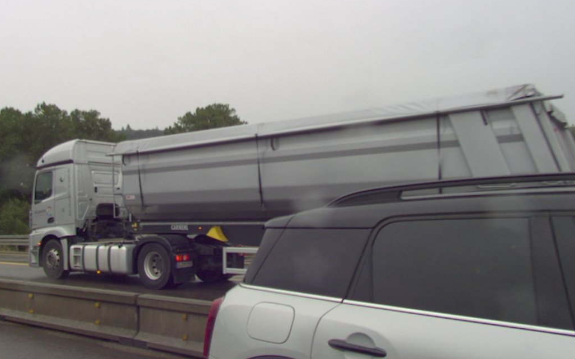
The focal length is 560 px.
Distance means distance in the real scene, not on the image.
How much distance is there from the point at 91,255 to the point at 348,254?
11.4 meters

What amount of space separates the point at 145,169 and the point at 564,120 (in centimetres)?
781

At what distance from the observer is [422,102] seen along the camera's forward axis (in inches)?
357

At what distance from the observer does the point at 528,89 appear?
8.16 meters

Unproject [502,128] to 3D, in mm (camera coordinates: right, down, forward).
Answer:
(2937, -669, 8350)

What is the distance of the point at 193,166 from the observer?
37.2 ft

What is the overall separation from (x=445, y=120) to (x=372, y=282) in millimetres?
5522

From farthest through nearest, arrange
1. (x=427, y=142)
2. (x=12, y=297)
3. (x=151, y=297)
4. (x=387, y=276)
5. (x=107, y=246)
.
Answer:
(x=107, y=246) → (x=151, y=297) → (x=427, y=142) → (x=12, y=297) → (x=387, y=276)

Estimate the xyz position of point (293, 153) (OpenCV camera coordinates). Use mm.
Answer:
(87, -443, 10078)

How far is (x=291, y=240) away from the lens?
279 cm

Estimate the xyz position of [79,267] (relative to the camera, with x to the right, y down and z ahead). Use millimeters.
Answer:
(-5124, 2101, 13095)

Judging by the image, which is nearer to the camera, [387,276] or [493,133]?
[387,276]

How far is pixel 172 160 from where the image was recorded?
38.1 ft

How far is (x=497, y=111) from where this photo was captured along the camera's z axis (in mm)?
8375

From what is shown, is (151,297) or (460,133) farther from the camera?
(151,297)

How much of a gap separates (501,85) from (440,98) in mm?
816

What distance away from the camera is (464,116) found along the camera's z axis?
8.61 meters

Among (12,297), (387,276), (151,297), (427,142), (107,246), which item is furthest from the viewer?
(107,246)

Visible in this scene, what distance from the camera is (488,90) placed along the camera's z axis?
27.4 ft

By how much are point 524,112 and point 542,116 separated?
8.9 inches

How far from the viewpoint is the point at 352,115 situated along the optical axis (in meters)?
9.50

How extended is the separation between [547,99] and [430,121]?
5.13 feet

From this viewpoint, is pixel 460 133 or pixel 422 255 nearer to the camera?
pixel 422 255
